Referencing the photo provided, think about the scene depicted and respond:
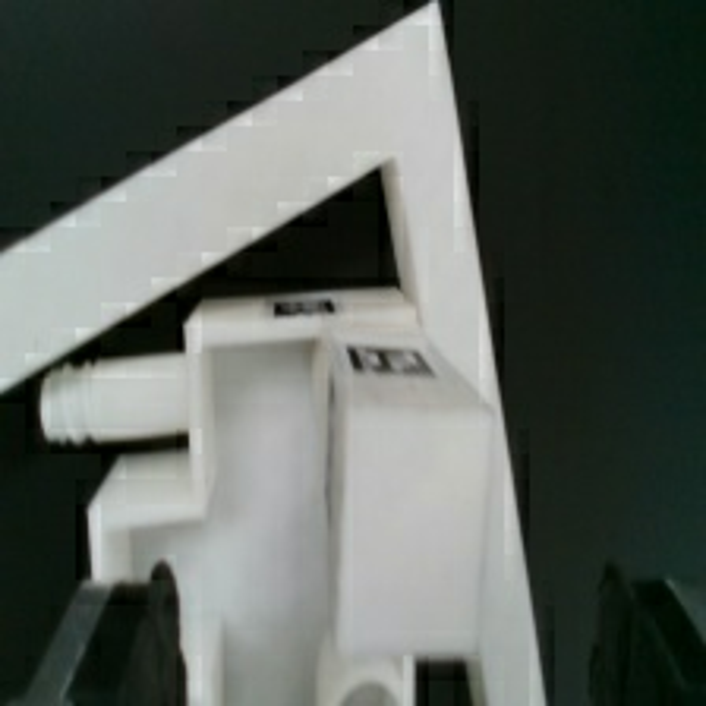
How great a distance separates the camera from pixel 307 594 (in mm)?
193

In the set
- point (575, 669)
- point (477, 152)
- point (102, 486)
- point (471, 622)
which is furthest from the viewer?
point (575, 669)

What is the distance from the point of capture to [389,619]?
103 mm

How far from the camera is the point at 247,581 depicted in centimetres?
18.9

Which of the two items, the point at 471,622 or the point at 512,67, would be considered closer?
the point at 471,622

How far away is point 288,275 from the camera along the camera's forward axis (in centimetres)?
17.9

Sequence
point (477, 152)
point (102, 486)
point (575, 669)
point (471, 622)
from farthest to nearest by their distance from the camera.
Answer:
point (575, 669) > point (477, 152) > point (102, 486) > point (471, 622)

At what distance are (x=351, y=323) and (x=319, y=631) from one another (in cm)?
8.0

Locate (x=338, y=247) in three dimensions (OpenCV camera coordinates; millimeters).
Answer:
(-7, -20, 180)

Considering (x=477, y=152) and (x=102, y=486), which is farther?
(x=477, y=152)

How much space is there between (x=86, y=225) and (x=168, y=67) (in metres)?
0.043

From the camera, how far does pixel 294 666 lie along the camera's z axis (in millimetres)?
195

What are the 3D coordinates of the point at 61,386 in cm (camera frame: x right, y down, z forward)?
(-9.5, 0.7, 16.0)

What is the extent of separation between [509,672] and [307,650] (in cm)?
7.6

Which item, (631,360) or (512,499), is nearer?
(512,499)

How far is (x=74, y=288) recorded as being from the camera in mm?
145

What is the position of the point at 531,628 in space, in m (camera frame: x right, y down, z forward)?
(0.061, 0.056, 0.177)

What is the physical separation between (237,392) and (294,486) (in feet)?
0.096

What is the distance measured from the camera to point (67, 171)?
16.6 centimetres

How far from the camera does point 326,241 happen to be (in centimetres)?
17.9

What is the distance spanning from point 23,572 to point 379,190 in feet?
0.488

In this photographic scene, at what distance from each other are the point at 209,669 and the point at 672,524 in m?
0.191

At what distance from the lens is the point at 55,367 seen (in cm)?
17.0
